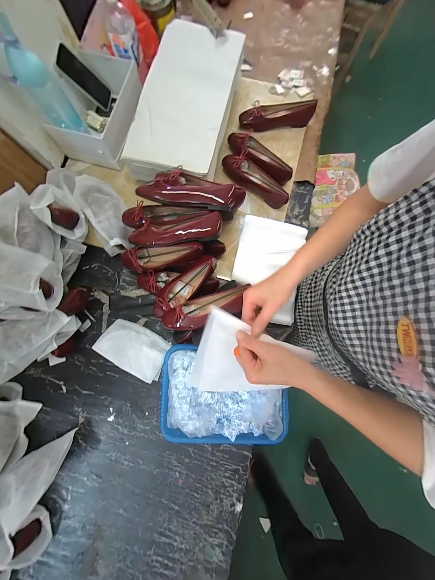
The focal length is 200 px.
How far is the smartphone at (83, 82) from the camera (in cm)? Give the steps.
Edge pixels: (57, 52), (110, 105)
Real span across the view ≈ 24.8 cm
Span in pixels = √((110 - 57)² + (105 - 52)²) = 75 px
Distance from the camera = focal length × real span / span in pixels = 200 × 24.8 / 75 = 66.1 cm
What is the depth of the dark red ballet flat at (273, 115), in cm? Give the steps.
Edge pixels: (238, 121), (315, 112)
Real span across the view ≈ 27.5 cm
Span in pixels = √((315 - 238)² + (121 - 112)²) = 78 px
Distance from the camera = focal length × real span / span in pixels = 200 × 27.5 / 78 = 70.5 cm
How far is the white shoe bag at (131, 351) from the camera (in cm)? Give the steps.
Edge pixels: (98, 338), (160, 372)
Real span across the view ≈ 21.0 cm
Span in pixels = √((160 - 98)² + (372 - 338)²) = 71 px
Distance from the camera = focal length × real span / span in pixels = 200 × 21.0 / 71 = 59.2 cm
